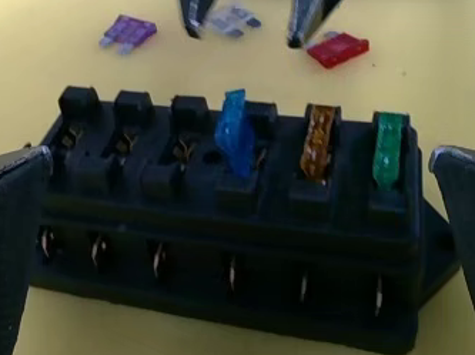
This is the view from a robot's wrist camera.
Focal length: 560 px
### Which statement about distance from the camera is false: the green fuse located at x=391, y=123 is nearer or the red fuse located at x=337, y=50 is nearer? Answer in JSON.
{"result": "the red fuse is nearer"}

### In 'the blue fuse located at x=233, y=130 is ___ the camera than the red fuse located at x=337, y=50', which phrase, closer to or farther from, would make the sentence wrong? Answer in JSON.
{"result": "farther from"}

### If this image were projected onto a thin translucent screen, which side of the red fuse located at x=337, y=50 would the blue fuse located at x=233, y=130 seem to be on, left or right, to someone standing behind the screen? Answer in JSON.
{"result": "right"}

### If the blue fuse located at x=233, y=130 were exchanged with the red fuse located at x=337, y=50, would the blue fuse located at x=233, y=130 have to travel leftward in the camera's view? Answer in JSON.
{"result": "no"}

